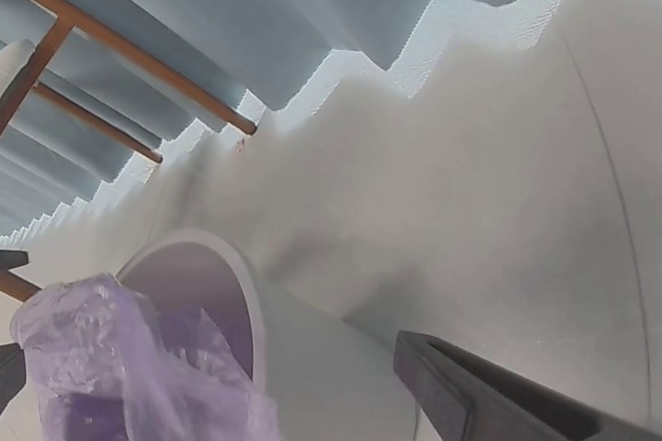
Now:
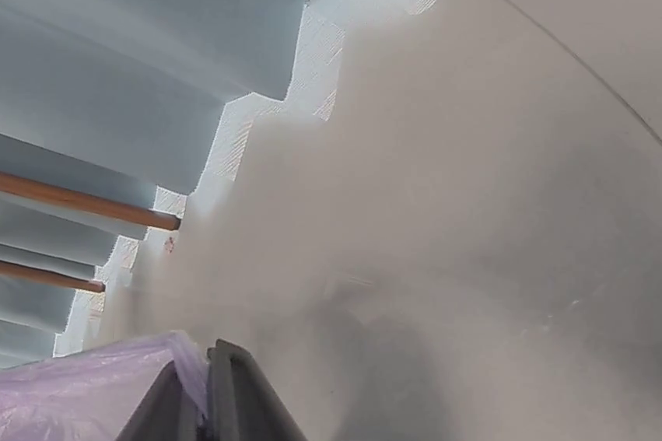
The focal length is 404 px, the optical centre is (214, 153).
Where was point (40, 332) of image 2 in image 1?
[90, 176]
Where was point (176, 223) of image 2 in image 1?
[252, 129]
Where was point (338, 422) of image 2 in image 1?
[341, 315]
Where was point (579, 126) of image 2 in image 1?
[583, 188]
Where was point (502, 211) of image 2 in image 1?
[507, 218]
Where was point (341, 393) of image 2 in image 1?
[348, 297]
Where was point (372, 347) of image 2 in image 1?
[383, 272]
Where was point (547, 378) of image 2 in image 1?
[489, 335]
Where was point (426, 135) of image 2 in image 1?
[480, 145]
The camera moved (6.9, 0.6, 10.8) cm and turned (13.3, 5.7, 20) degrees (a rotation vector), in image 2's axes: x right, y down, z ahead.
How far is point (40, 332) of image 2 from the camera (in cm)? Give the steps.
Same point in image 1: (90, 176)
Lens distortion: too large to triangulate
Depth by eye ~ 92.6 cm
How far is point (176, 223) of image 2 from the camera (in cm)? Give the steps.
Same point in image 1: (252, 129)
Lens distortion: small
Corrected for the turn = (252, 129) rotated by (-13.3, -5.7, -20) degrees = (218, 217)
Disparity in x = 218 - 176 = 42 px
Pixels from centre = 218 - 214 = 4 px
Depth = (focal length * move right - pixels from centre * move ahead) / disparity = (404 * 6.9 - 4 * 10.8) / 42 = (2787.6 - 43.2) / 42 = 2744.4 / 42 = 65.3 cm
